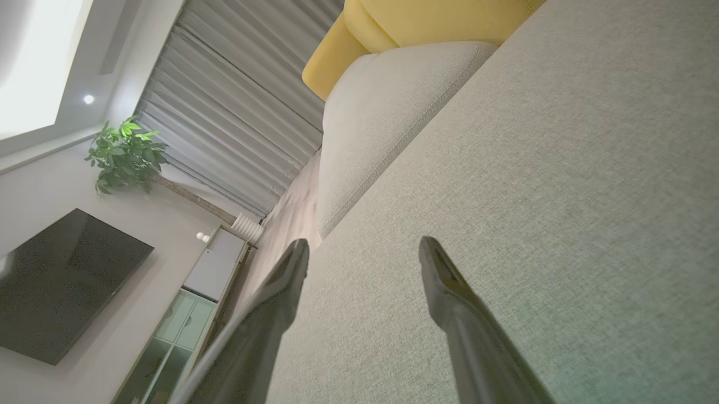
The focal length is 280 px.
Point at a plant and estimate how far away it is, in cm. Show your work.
Location: (126, 155)
Opposite edges: (105, 193), (142, 130)
Span in pixels = √((142 − 105)² + (193 − 130)²) = 73 px
Actual span ≈ 76.7 cm
Depth = focal length × actual span ÷ span in pixels = 280 × 76.7 ÷ 73 = 294.2 cm
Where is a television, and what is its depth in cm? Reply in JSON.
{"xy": [62, 281], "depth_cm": 191.0}
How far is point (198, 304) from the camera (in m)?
2.242
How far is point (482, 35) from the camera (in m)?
0.553
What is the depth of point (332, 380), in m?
0.234
